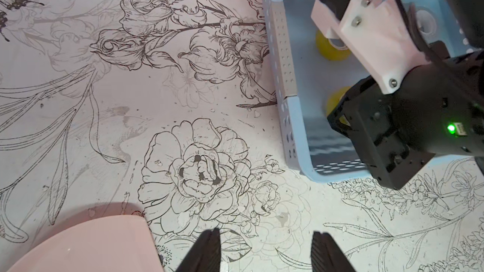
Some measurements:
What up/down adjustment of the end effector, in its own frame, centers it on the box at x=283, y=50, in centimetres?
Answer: Up 3.0 cm.
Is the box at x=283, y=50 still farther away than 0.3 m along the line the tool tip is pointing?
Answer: No.
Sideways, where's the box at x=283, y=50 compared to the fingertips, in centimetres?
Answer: Right 1.3 cm.
